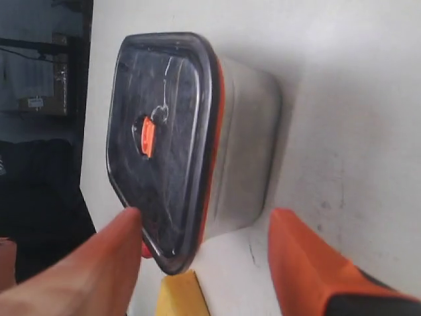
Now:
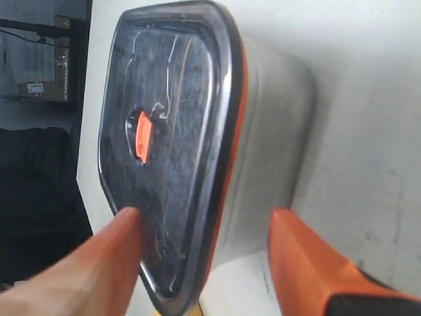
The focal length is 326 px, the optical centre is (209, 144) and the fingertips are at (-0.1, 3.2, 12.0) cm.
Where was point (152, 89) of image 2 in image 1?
[154, 98]
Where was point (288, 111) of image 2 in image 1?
[259, 113]
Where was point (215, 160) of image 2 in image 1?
[203, 146]
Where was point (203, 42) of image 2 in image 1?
[192, 63]
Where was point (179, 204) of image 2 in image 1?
[178, 184]
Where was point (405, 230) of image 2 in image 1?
[347, 197]
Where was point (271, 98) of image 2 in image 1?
[245, 103]
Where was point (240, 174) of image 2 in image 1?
[225, 161]
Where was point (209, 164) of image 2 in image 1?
[199, 151]
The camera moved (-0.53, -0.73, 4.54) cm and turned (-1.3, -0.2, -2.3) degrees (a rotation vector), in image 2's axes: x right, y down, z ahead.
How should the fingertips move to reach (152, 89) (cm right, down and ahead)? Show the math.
Same point in image 1: (154, 98)
Lens distortion: small
Corrected for the turn = (154, 98) rotated by (1.3, 0.2, 2.3) degrees = (157, 88)
Shift in x = 157 - 152 = 5 px, too small to triangulate
Estimated depth ≈ 18.3 cm
Right of the camera = (x - centre x) · depth / focal length = (152 - 209) · 18.3 / 326 = -3.2 cm
Down from the camera = (y - centre y) · depth / focal length = (89 - 144) · 18.3 / 326 = -3.1 cm
Offset = (right, down, depth) - fingertips = (-3.2, -3.1, 18.3) - (-0.1, 3.2, 12.0) = (-3.1, -6.3, 6.3) cm
Is that point where the fingertips would close? no
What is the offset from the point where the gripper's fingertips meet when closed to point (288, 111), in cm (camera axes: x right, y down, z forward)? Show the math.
Same point in image 1: (259, 113)
Lens distortion: small
Corrected for the turn = (259, 113) rotated by (1.3, 0.2, 2.3) degrees = (262, 108)
Shift in x = 262 - 288 = -26 px
Pixels from centre = 262 - 209 = 53 px
Depth = (focal length · move right - pixels from centre · move ahead) / shift = (326 · (-0.53) - 53 · 4.54) / (-26) = (-172.78 - 240.62) / (-26) = -413.4 / (-26) = 15.9 cm
Right of the camera = (x - centre x) · depth / focal length = (288 - 209) · 15.9 / 326 = 3.9 cm
Down from the camera = (y - centre y) · depth / focal length = (111 - 144) · 15.9 / 326 = -1.6 cm
Offset = (right, down, depth) - fingertips = (3.9, -1.6, 15.9) - (-0.1, 3.2, 12.0) = (4.0, -4.8, 3.9) cm
Is that point where the fingertips would close? no
